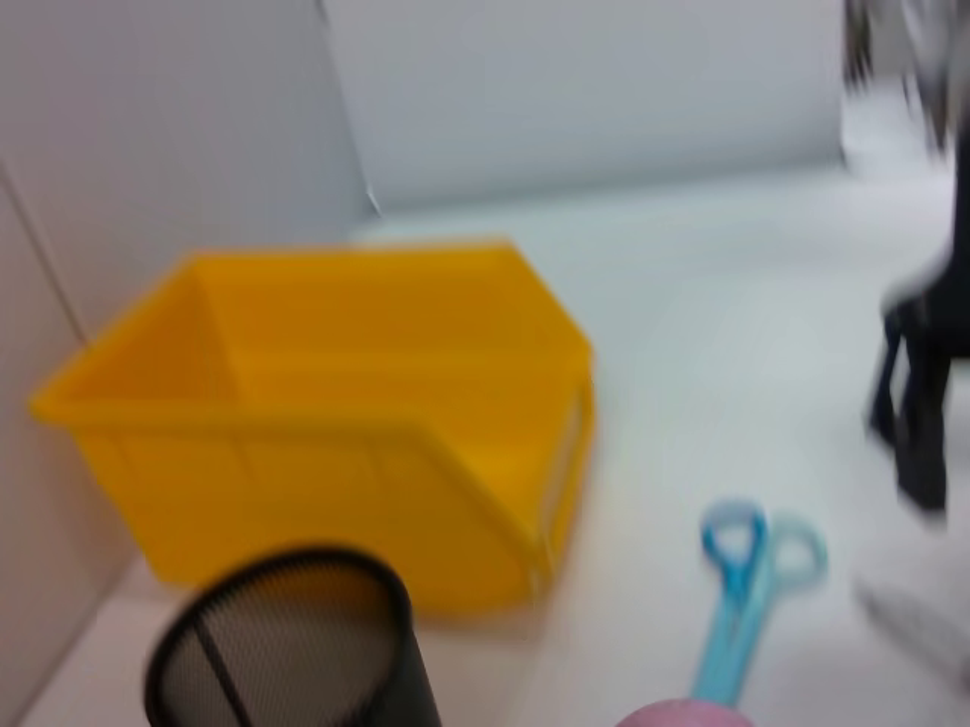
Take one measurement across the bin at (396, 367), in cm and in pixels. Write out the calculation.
Actual size ≈ 24.0 cm
Edge pixels: (79, 447), (593, 422)
Size in the image = √((593 − 79)² + (447 − 422)²) = 515 px
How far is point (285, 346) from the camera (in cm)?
51.1
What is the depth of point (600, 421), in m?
0.523
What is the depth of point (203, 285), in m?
0.505
